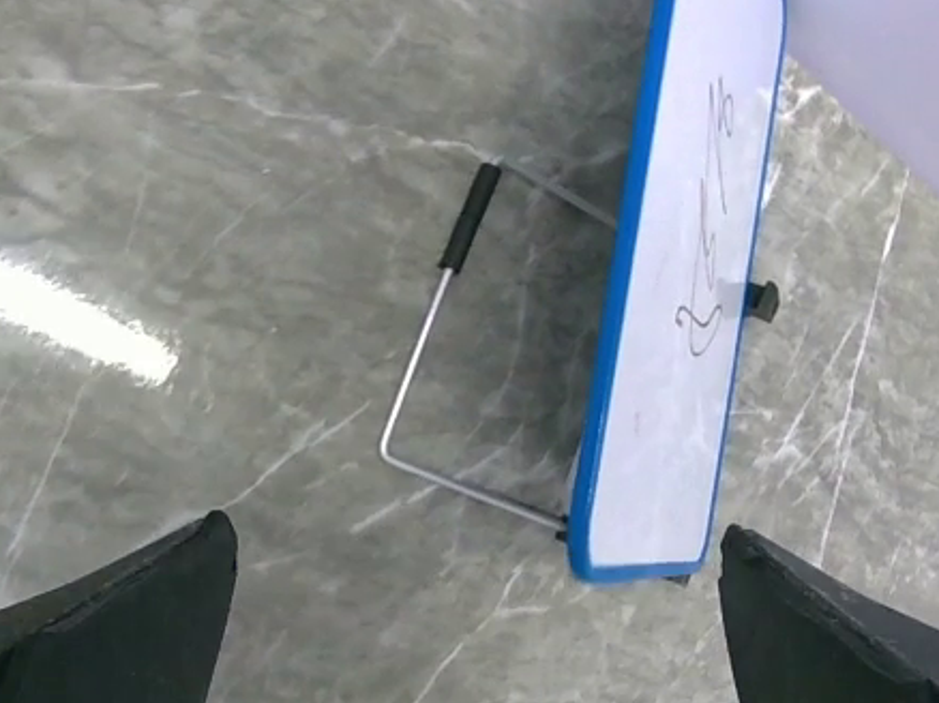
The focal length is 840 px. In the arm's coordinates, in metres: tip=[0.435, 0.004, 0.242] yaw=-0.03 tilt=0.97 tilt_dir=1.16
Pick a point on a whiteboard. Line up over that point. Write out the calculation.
Whiteboard: at (644, 500)
Where the gripper would land: (242, 479)
Gap right in the image ≈ 0.114 m
Gap up in the image ≈ -0.003 m
Image right, in the arm's axes = (cos(yaw), sin(yaw)) = (cos(-0.03), sin(-0.03)) = (1.000, -0.030)
Image up, in the arm's axes = (-sin(yaw), cos(yaw)) = (0.030, 1.000)
Move = gap right × image right + gap up × image up = 0.114 × (1.000, -0.030) + (-0.003) × (0.030, 1.000) = (0.114, -0.006) m
Goal = tip + move = (0.435, 0.004) + (0.114, -0.006) = (0.549, -0.002) m
Distance to move = √(0.114² + (-0.006)²) = 0.114 m
Already lined up (within 0.02 m)? 0.114 ≥ 0.02, so no
